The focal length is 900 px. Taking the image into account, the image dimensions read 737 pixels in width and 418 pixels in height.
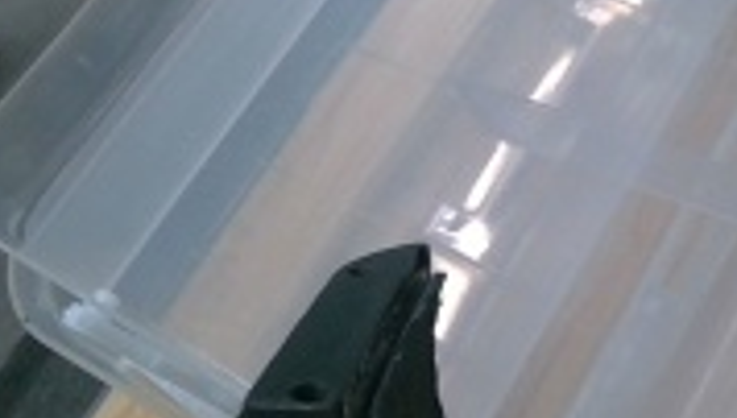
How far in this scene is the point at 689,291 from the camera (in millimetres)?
341

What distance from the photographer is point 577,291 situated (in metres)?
0.365

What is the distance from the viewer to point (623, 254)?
364mm

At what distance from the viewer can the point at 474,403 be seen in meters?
0.362

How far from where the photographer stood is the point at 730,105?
1.225ft

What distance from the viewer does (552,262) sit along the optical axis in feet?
1.233

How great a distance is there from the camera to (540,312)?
1.205 ft

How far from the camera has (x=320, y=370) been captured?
0.079 metres
